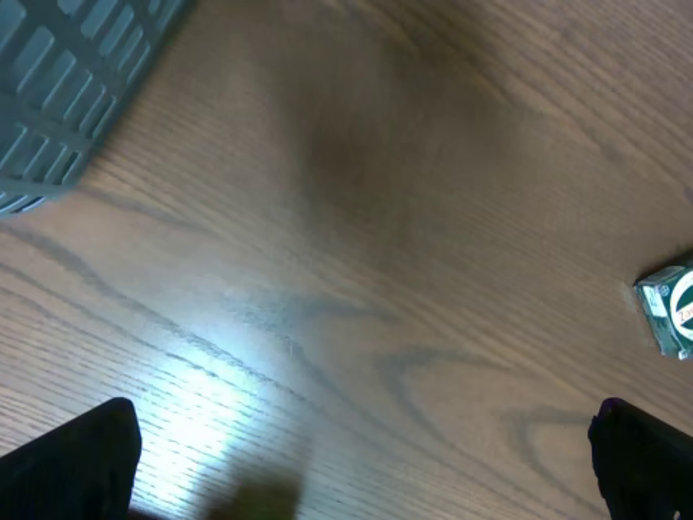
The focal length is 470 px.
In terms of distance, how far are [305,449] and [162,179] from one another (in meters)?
0.21

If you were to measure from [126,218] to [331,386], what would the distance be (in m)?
0.18

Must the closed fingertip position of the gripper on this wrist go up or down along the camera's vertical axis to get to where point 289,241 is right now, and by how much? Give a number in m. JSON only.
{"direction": "up", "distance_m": 0.047}

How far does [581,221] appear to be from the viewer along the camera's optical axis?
0.36 m

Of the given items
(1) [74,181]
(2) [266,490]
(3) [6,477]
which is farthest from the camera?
(2) [266,490]

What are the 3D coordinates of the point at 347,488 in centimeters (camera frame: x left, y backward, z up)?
(-0.1, -33.8, -16.6)

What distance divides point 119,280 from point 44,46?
6.60 inches

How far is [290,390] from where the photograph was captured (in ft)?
1.09

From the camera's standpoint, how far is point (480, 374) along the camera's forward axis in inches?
13.72

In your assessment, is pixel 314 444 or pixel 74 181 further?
pixel 314 444

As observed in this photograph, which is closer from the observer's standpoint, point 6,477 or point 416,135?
point 6,477

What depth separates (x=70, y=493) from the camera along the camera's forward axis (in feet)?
0.26

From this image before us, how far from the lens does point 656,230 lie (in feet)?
1.20

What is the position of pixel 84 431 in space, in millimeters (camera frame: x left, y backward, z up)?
(46, -82, -30)

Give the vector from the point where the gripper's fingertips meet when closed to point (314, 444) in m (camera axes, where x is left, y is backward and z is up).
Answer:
(0.025, -0.240, -0.098)

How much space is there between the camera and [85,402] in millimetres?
317

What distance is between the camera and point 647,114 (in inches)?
14.25

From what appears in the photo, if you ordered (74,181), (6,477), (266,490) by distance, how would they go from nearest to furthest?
(6,477)
(74,181)
(266,490)

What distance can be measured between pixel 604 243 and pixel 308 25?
276 millimetres

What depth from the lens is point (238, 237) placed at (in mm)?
326

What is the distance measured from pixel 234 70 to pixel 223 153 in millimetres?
58

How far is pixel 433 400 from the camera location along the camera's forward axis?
13.57 inches

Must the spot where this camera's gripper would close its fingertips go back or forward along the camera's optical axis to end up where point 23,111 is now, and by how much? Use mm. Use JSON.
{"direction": "forward", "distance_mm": 105}

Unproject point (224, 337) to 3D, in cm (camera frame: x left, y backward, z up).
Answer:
(8.4, -32.6, -5.3)

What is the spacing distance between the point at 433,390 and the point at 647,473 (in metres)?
0.28

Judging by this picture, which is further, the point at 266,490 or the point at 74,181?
the point at 266,490

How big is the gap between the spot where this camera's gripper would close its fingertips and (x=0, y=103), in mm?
185
